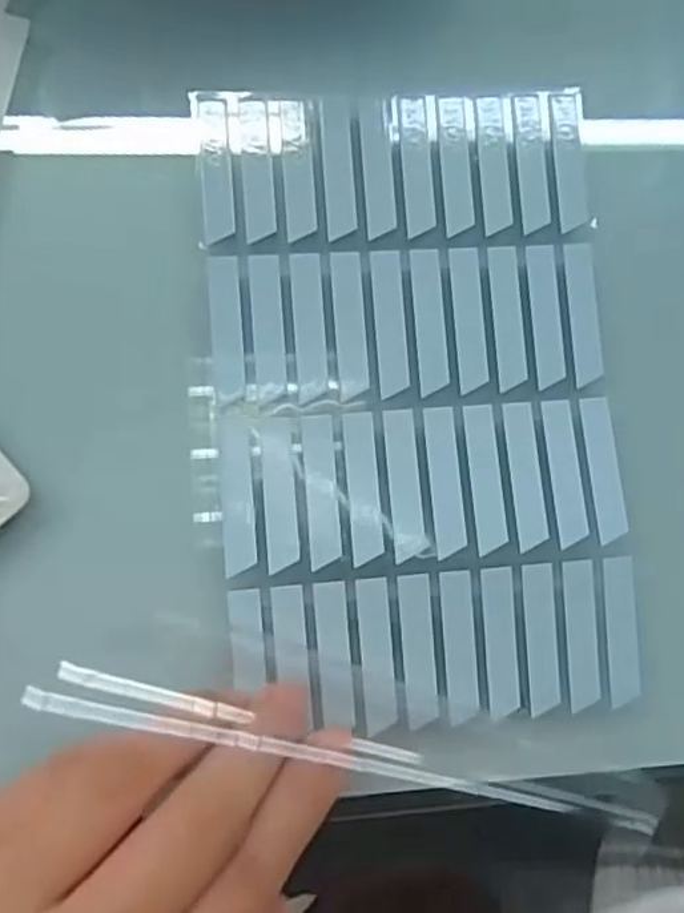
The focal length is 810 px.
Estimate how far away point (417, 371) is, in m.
0.226
